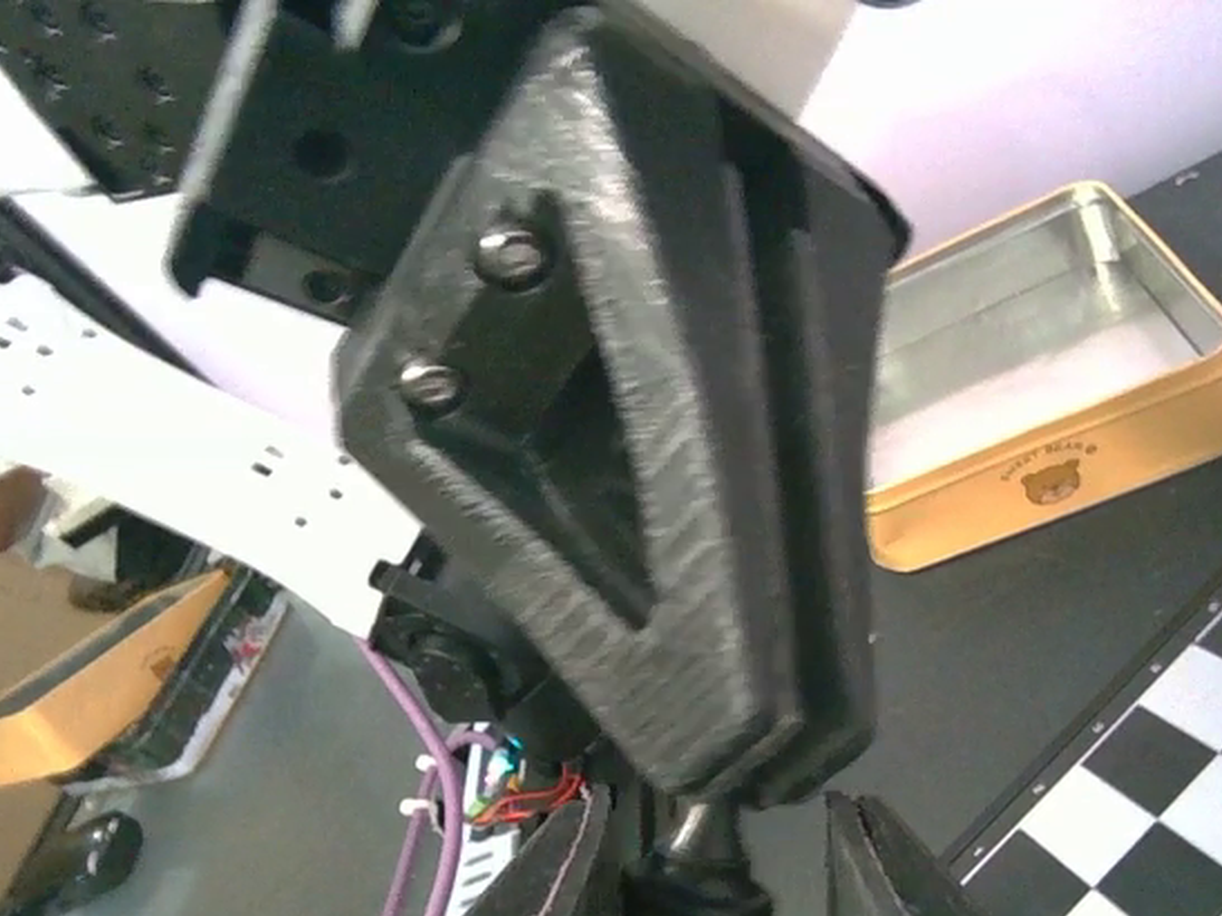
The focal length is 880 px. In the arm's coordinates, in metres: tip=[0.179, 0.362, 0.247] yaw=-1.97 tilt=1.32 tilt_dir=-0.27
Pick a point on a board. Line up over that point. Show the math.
Board: at (1205, 870)
Spot straight below the gripper: (722, 843)
Offset right in the picture ≈ 0.057 m
Offset up in the picture ≈ 0.084 m (measured parallel to the ground, though from here the point appears below the landing spot)
Picture right, in the arm's axes = (cos(yaw), sin(yaw)) = (cos(-1.97), sin(-1.97)) = (-0.389, -0.921)
Picture up, in the arm's axes = (-sin(yaw), cos(yaw)) = (0.921, -0.389)
Move = offset right × picture right + offset up × picture up = 0.057 × (-0.389, -0.921) + 0.084 × (0.921, -0.389) = (0.055, -0.085) m
Target = tip + move = (0.179, 0.362) + (0.055, -0.085) = (0.234, 0.277) m
Distance to move = √(0.055² + (-0.085)²) = 0.101 m
Already lined up (within 0.02 m)? 0.101 ≥ 0.02, so no
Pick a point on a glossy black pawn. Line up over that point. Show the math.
Glossy black pawn: at (693, 899)
Spot straight below the gripper: (722, 843)
Offset right in the picture ≈ 0.002 m
Offset up in the picture ≈ -0.011 m
Picture right, in the arm's axes = (cos(yaw), sin(yaw)) = (cos(-1.97), sin(-1.97)) = (-0.389, -0.921)
Picture up, in the arm's axes = (-sin(yaw), cos(yaw)) = (0.921, -0.389)
Move = offset right × picture right + offset up × picture up = 0.002 × (-0.389, -0.921) + (-0.011) × (0.921, -0.389) = (-0.011, 0.002) m
Target = tip + move = (0.179, 0.362) + (-0.011, 0.002) = (0.168, 0.364) m
Distance to move = √((-0.011)² + 0.002²) = 0.011 m
Already lined up (within 0.02 m)? 0.011 < 0.02, so yes
